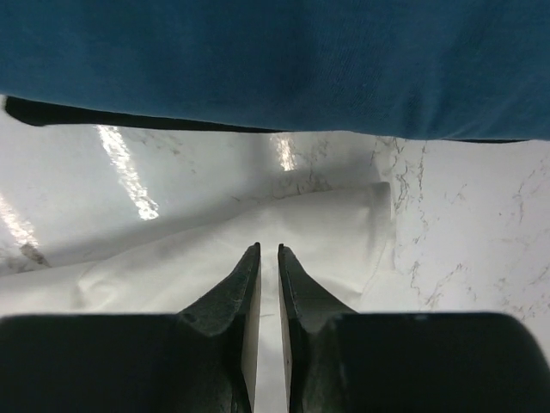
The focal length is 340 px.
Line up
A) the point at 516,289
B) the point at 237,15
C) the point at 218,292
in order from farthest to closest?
the point at 516,289 → the point at 218,292 → the point at 237,15

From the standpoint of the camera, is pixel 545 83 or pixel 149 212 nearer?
pixel 545 83

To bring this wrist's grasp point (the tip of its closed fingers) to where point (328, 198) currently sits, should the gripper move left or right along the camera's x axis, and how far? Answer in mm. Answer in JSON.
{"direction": "right", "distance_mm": 31}

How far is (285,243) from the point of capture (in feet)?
0.606

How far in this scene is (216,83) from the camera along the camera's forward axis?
0.083m

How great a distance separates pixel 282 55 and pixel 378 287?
0.569ft

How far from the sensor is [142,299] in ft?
0.617

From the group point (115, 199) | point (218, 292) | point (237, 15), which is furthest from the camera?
point (115, 199)

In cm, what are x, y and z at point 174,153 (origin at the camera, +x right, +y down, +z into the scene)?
(-4.6, -2.5, 15.7)

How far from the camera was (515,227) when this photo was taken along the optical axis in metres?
0.207

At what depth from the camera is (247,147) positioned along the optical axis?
0.160 metres

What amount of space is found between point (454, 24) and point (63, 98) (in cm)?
10.0

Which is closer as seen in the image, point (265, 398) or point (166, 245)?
point (166, 245)

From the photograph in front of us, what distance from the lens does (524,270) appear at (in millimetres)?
226

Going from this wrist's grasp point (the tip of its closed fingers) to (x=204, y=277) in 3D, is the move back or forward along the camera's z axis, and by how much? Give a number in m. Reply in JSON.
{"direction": "forward", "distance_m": 0.039}

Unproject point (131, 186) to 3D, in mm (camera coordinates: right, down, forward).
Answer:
(-68, -10, 161)

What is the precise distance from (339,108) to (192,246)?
0.114 metres

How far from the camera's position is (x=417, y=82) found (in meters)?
0.087

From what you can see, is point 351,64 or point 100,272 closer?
point 351,64

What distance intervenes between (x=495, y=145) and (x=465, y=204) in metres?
0.035

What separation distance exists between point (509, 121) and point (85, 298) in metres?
0.203

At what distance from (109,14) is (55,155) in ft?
0.335

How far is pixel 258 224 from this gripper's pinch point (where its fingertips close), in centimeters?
3.2

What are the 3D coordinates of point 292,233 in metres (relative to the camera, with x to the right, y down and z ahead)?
(0.010, 0.014, 0.183)

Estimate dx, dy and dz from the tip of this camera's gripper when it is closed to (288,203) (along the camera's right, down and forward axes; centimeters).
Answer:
(1.0, -2.3, 2.7)

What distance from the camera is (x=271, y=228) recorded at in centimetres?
17.9

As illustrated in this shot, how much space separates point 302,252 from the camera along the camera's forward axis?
18.9 cm
